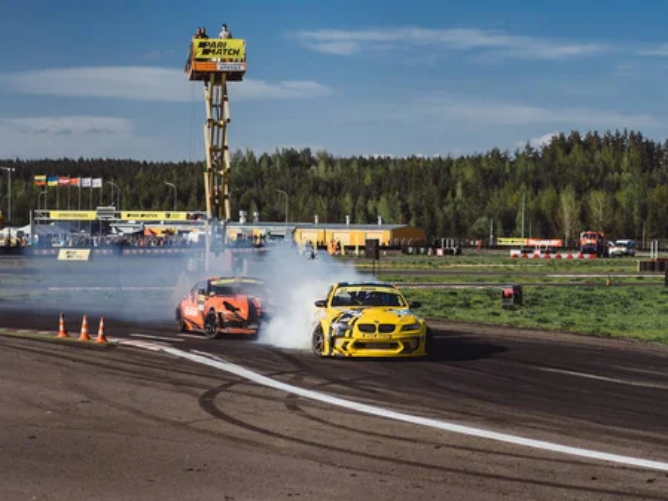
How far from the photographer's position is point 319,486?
9391mm

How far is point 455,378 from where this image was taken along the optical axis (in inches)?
679

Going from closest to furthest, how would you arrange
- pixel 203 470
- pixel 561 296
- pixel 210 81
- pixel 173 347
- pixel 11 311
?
pixel 203 470, pixel 173 347, pixel 11 311, pixel 561 296, pixel 210 81

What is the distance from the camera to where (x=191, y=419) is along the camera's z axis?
42.3 ft

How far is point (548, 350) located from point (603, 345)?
2.02 meters

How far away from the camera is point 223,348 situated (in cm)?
2166

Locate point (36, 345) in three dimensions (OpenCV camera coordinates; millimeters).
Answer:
(-6146, 1967, 21920)

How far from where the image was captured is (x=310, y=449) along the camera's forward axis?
36.3ft

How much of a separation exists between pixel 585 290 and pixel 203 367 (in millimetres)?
32124

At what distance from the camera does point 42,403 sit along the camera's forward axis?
14086mm

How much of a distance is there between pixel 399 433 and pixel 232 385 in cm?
448

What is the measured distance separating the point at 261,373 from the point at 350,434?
568 cm

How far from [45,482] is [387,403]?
234 inches

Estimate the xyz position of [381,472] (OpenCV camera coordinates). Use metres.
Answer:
(0.45, 2.08, 10.04)

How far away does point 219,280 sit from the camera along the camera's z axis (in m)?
26.1

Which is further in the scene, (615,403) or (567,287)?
(567,287)

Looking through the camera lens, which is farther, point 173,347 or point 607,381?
point 173,347

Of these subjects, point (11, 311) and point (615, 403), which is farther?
point (11, 311)

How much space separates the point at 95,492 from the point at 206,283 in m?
17.0

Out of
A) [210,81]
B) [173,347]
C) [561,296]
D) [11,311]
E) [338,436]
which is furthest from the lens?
[210,81]

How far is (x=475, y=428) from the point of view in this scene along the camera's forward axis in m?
12.5

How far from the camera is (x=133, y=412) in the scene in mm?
13407

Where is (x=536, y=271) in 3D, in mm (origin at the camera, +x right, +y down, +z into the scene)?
(13591, 1400, 72314)
